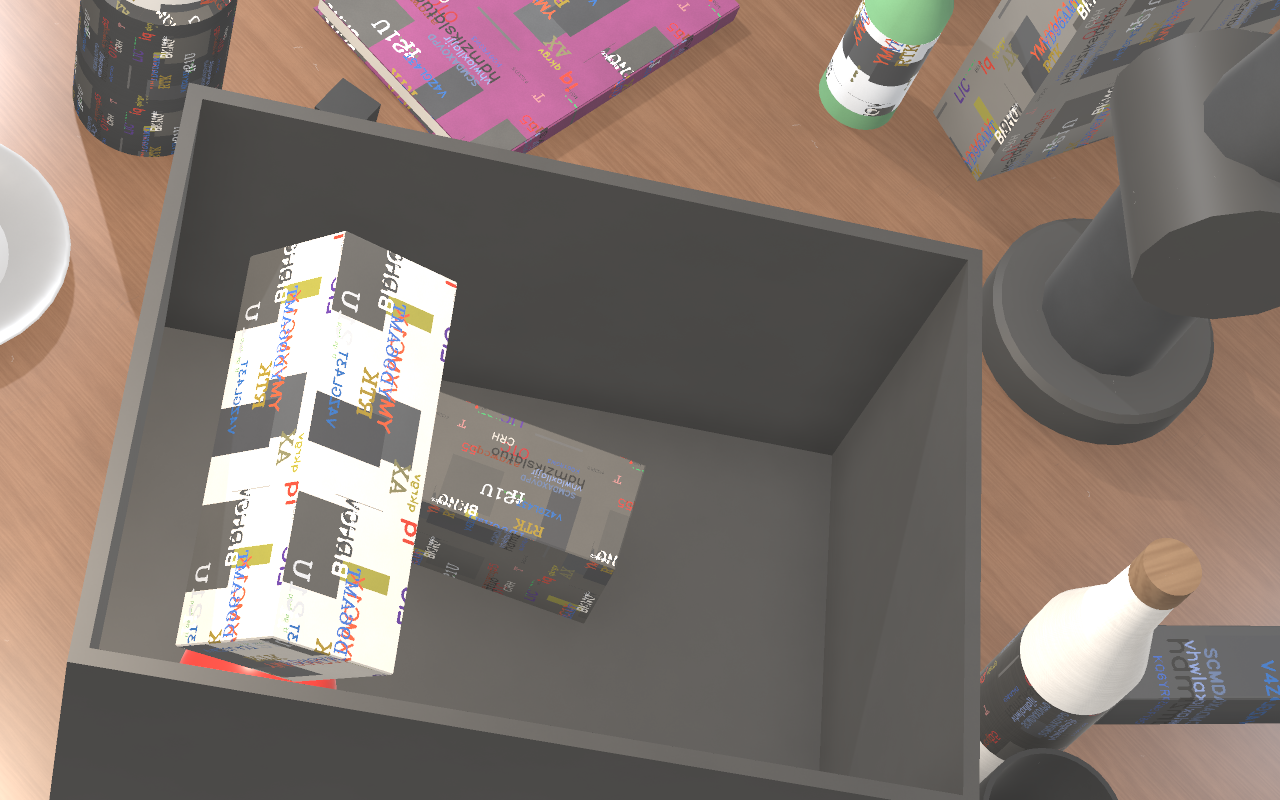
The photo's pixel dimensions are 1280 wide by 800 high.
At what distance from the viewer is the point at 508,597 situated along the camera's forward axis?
4.308 feet

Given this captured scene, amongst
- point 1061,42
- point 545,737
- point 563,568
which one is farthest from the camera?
point 1061,42

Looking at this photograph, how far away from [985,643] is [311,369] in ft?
1.487

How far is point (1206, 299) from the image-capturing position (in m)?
1.337

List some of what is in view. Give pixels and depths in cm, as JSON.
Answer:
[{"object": "bottle", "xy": [1080, 655], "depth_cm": 120.5}, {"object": "book", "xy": [516, 57], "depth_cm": 147.2}]

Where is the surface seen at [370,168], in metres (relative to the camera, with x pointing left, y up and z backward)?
(0.132, 0.113, -1.194)

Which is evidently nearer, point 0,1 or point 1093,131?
point 0,1

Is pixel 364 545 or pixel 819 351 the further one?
pixel 819 351

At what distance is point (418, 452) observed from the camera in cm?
115.9

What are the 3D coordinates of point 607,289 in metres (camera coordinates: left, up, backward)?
(0.017, 0.058, -1.273)

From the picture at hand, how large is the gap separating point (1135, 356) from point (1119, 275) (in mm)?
70

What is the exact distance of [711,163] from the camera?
1490 millimetres

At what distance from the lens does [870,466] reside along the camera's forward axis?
1325 mm

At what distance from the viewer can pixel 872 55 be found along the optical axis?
1472 millimetres

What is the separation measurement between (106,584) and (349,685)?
187 mm

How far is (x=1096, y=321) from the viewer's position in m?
1.411

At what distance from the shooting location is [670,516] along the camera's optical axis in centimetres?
136.2

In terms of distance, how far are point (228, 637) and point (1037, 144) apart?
663mm
